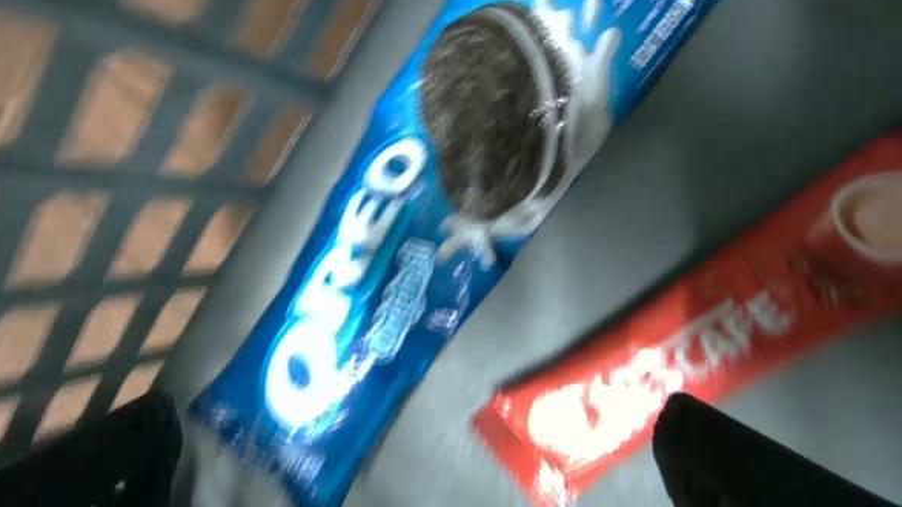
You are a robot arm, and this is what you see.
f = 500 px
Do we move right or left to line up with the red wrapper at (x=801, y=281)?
Should be right.
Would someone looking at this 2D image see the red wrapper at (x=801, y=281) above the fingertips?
Yes.
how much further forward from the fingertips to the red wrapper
Around 2.0 centimeters to go.
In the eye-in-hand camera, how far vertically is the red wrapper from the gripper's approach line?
Around 1.9 centimeters up, I think.
